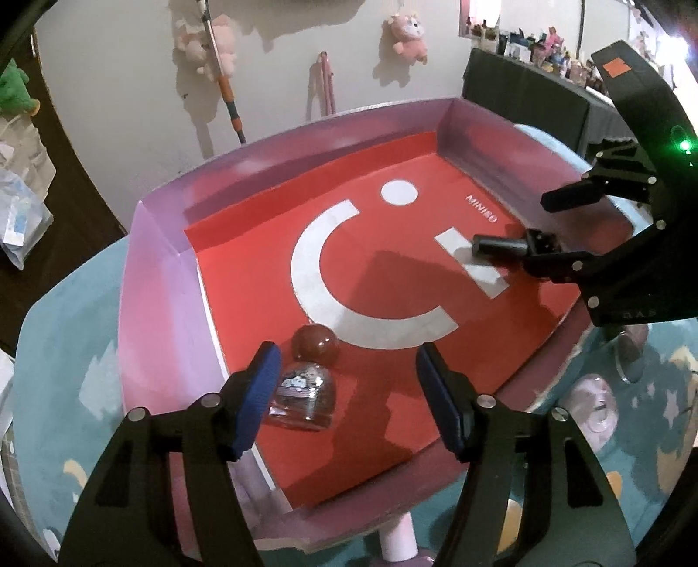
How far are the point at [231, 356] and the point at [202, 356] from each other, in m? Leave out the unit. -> 0.021
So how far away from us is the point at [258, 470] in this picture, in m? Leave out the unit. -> 0.113
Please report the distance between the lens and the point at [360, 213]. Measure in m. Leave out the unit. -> 0.218
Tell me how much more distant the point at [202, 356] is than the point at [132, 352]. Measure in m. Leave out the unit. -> 0.060
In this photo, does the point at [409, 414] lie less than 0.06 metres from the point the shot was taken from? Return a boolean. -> false
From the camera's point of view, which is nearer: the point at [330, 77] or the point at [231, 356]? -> point at [231, 356]
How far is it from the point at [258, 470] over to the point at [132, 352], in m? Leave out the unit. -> 0.089
